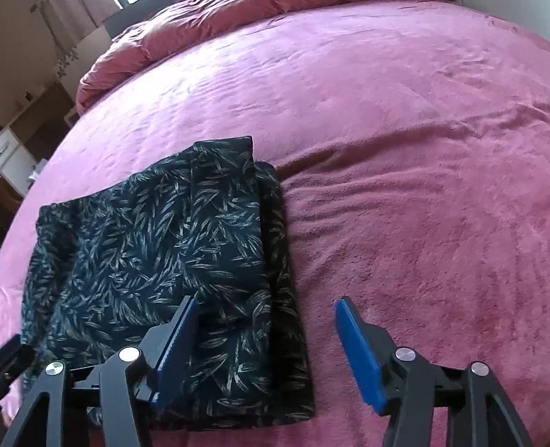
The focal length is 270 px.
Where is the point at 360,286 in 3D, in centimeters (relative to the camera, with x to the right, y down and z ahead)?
(4.9, 3.6, 14.9)

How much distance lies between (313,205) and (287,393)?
0.13 metres

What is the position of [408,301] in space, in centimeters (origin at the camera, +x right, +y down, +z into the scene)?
(7.4, 4.2, 13.3)

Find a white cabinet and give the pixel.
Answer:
[4,156]

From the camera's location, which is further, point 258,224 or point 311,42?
point 311,42

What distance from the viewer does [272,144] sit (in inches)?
9.61

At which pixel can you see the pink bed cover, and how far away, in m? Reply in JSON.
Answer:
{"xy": [444, 161], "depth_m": 0.185}

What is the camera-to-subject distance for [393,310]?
0.437ft

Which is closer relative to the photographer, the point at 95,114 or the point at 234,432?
the point at 234,432

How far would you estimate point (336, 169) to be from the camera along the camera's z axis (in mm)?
209

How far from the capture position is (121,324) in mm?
143

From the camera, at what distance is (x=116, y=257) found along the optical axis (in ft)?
0.58

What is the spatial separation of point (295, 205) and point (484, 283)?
0.460 ft

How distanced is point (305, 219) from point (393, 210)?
0.06 m

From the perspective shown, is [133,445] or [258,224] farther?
[258,224]

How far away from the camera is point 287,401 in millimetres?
111

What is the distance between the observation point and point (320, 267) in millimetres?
164

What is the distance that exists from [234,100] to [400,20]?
499mm

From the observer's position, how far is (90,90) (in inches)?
34.43
